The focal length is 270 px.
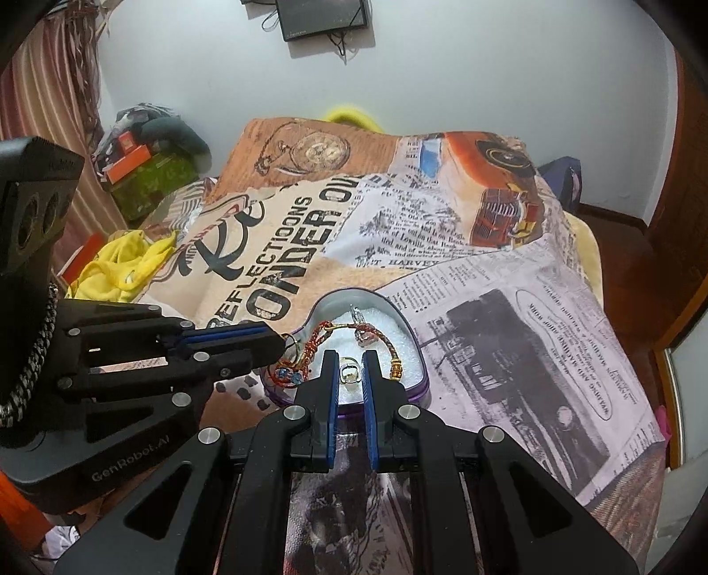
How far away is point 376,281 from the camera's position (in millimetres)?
248

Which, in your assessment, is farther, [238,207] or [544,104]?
[544,104]

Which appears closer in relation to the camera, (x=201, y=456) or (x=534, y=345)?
(x=201, y=456)

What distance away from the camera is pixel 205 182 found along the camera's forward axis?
92.9 cm

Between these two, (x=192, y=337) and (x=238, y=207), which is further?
(x=238, y=207)

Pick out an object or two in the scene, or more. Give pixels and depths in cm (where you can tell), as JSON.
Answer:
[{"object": "red-and-gold braided bracelet", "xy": [380, 338]}, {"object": "newspaper-print blanket", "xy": [508, 309], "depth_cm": 19.2}, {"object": "heart-shaped purple-rimmed tin", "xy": [416, 340], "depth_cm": 15.6}]

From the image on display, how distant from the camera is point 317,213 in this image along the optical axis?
321mm

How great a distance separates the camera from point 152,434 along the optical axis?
5.8 centimetres

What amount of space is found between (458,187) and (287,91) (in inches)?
46.62

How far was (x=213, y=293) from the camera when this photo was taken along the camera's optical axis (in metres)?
0.262

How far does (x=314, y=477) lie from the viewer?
134mm

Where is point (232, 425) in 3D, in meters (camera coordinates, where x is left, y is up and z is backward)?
(0.079, -0.094, -0.165)

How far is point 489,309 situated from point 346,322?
0.374 ft

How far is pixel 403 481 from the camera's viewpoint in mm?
121

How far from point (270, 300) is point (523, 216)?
0.346 m

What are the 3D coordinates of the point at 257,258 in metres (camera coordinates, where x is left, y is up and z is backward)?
(0.098, 0.038, -0.294)

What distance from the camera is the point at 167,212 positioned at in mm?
948

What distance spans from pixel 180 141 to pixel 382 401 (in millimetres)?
1793
